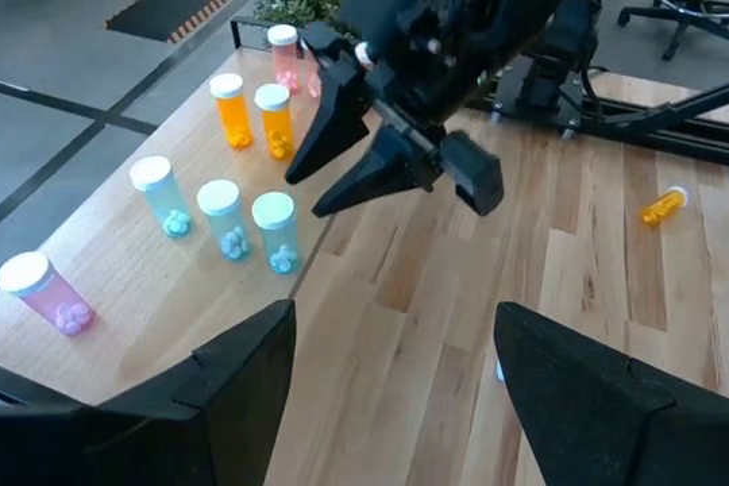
how to center the jaws on the orange medicine bottle at pixel column 224, row 85? left or right, up or down, how much -> left by 12.4 cm, then up by 5.7 cm
would 20 cm of forward travel leave the gripper short of the orange medicine bottle at pixel column 224, row 85 -> yes
Find the left/right offset of the pink bottle at pixel column 30, row 278 relative to the tips of the gripper. -> left by 19.8 cm
how far forward must the claw go to be level with the pink bottle at pixel column 30, row 278 -> approx. 12.4 cm
